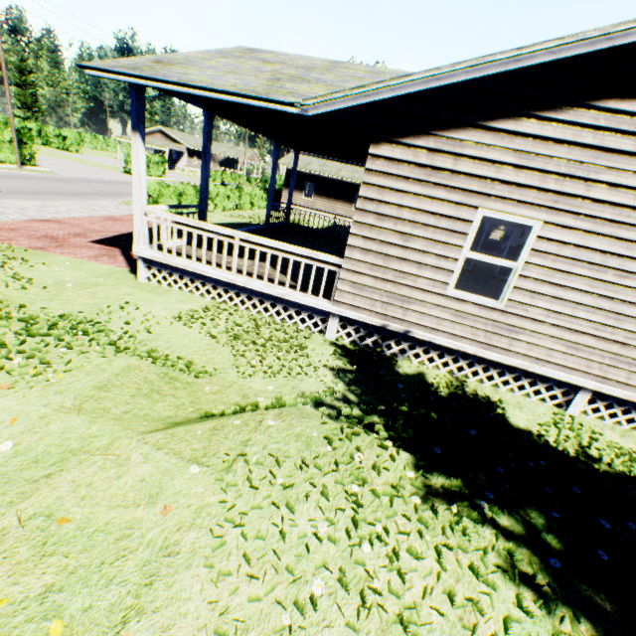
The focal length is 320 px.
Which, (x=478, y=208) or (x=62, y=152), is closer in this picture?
(x=478, y=208)

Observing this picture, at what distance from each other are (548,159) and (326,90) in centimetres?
410

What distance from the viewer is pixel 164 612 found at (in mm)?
1948

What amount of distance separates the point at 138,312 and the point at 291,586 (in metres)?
5.85

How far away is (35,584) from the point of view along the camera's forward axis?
6.48ft

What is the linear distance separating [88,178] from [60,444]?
33265 mm

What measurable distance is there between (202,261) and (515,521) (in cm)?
770

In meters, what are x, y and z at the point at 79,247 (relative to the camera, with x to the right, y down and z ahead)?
(-7.62, -2.23, 10.13)

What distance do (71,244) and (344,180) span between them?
2397 centimetres

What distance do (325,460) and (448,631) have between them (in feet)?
4.92

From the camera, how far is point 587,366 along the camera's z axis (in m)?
5.88

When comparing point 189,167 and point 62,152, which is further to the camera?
point 189,167

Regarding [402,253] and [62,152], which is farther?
[62,152]

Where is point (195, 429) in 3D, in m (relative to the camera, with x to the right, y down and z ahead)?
(-1.28, 1.16, 3.31)

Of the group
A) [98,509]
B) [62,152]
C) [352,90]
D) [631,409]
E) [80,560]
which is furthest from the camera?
[62,152]

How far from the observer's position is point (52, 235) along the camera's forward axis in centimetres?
1134

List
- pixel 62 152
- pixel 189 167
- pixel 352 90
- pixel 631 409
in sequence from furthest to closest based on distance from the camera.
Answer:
1. pixel 189 167
2. pixel 62 152
3. pixel 631 409
4. pixel 352 90

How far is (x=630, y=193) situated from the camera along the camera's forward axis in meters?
4.89

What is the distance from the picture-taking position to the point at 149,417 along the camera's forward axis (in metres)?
3.76

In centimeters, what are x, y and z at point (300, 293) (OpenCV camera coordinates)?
(-38, -53, 697)

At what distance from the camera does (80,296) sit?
6590 millimetres

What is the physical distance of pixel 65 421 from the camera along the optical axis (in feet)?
10.3

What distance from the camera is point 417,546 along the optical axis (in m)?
2.53
